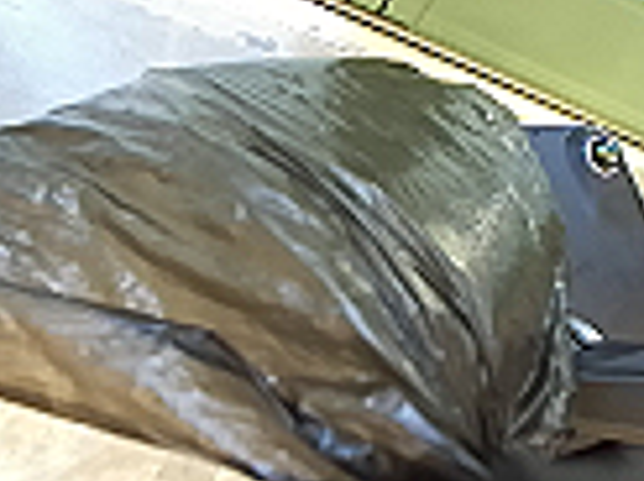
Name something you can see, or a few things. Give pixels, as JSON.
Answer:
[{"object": "shiny dark trash bag", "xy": [274, 243]}]

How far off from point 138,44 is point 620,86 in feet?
2.951

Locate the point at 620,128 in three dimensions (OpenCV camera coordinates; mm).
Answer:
(668, -253, 1012)

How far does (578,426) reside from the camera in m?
0.237

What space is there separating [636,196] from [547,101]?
0.438m

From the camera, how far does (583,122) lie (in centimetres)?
98.9

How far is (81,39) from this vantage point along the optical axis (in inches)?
30.77

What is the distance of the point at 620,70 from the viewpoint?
0.868 meters

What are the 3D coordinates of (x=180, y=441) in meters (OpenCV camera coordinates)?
(-0.042, 0.061, 0.148)

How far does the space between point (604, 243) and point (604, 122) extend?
57.3cm

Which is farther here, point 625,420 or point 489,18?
point 489,18

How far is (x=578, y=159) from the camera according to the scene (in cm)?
59.6

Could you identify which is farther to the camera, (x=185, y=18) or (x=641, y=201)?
(x=185, y=18)

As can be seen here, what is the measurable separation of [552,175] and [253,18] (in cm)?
58.3

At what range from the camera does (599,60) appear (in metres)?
0.854

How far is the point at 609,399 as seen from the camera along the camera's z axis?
231mm

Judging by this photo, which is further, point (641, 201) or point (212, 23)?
point (212, 23)

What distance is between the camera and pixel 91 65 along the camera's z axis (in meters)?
0.775
